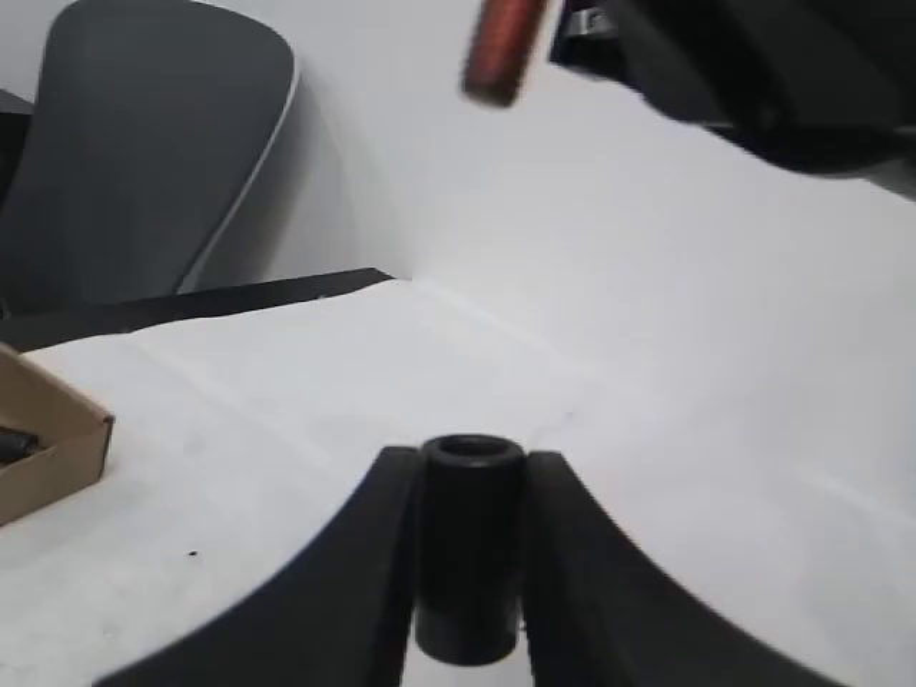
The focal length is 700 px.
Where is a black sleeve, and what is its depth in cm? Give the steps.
Pixel: (464, 558)
Edge pixels: (419, 548), (522, 552)
Span in pixels = √((522 − 419)² + (552 − 548)²) = 103 px
Real span ≈ 1.6 cm
Depth = focal length × real span / span in pixels = 700 × 1.6 / 103 = 10.9 cm
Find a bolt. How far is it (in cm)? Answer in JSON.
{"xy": [503, 50], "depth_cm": 8.9}
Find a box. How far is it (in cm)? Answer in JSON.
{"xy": [50, 431], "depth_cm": 41.7}
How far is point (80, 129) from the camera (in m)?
1.01
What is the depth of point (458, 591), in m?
0.10
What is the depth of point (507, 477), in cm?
10.6
